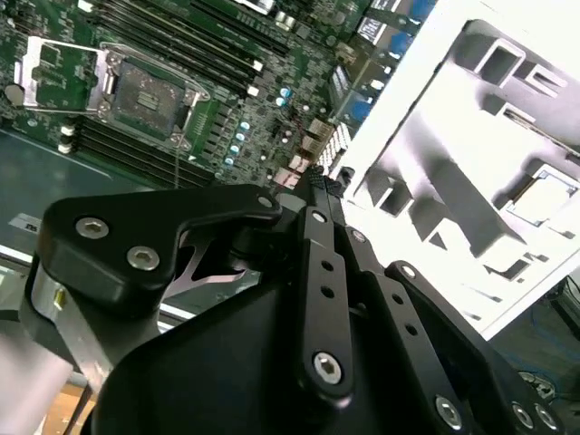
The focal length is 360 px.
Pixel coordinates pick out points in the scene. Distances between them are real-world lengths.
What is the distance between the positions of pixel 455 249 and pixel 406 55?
1.061 feet

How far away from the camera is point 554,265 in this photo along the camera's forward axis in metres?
0.449

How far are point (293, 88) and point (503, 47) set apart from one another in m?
0.174

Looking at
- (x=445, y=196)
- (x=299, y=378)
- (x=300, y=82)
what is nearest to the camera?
(x=299, y=378)

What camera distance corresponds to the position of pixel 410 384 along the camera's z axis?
68mm

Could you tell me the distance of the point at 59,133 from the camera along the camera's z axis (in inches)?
14.12

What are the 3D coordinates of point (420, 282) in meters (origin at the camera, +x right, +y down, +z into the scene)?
(0.042, 0.021, 0.115)

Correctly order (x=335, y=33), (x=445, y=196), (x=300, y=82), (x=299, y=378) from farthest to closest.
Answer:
(x=445, y=196)
(x=300, y=82)
(x=335, y=33)
(x=299, y=378)

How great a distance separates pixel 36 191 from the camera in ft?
1.024

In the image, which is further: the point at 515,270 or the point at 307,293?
the point at 515,270

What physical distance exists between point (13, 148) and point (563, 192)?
0.554 metres

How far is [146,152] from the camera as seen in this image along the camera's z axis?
1.192 ft

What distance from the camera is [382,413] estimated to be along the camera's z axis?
0.068 m

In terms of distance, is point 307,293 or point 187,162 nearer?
point 307,293

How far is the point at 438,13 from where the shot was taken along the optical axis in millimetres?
163

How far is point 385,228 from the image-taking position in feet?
1.410

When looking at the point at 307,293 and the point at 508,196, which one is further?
the point at 508,196

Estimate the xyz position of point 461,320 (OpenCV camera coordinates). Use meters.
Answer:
(0.049, 0.030, 0.102)

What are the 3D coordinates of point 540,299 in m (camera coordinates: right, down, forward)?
(0.810, 0.269, 1.142)

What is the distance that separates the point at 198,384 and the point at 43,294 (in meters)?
0.042

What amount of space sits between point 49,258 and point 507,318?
575 millimetres

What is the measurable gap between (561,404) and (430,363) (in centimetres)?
264.1

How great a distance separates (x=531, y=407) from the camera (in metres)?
0.079
